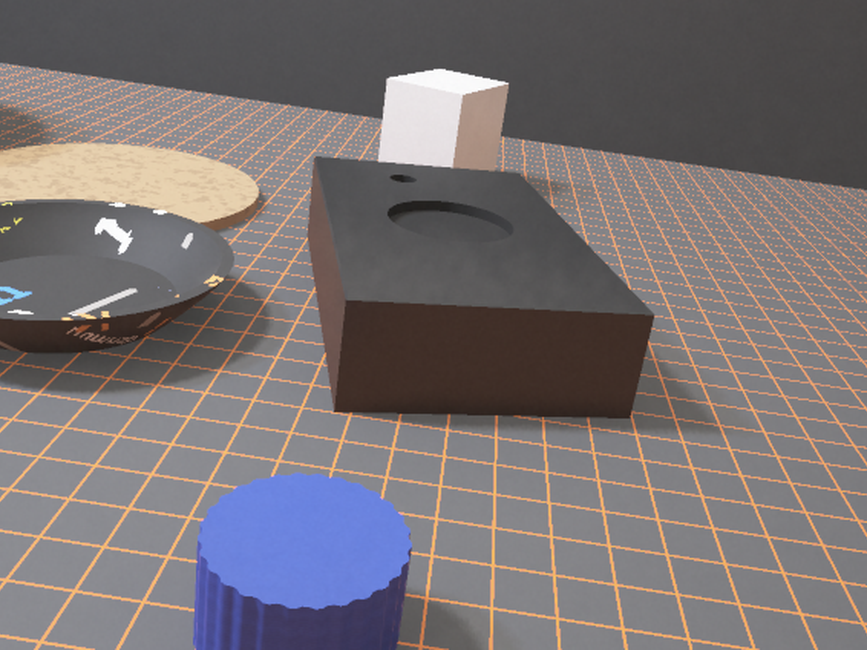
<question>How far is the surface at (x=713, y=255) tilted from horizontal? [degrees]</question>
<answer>0°.</answer>
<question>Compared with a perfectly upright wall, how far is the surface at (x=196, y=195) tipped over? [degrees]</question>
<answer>90°.</answer>
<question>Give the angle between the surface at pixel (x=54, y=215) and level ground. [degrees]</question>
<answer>50°.</answer>
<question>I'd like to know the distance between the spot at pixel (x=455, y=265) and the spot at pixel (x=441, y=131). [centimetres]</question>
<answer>14.8 cm.</answer>
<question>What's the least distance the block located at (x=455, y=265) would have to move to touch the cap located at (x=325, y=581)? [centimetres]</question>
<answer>5.2 cm.</answer>
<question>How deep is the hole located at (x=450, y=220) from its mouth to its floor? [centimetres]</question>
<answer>0.3 cm.</answer>
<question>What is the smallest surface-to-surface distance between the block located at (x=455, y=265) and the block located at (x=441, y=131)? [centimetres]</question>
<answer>4.8 cm.</answer>
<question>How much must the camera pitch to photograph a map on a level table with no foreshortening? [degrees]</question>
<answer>66°.</answer>
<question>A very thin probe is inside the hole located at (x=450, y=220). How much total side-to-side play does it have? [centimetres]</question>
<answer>3.5 cm.</answer>
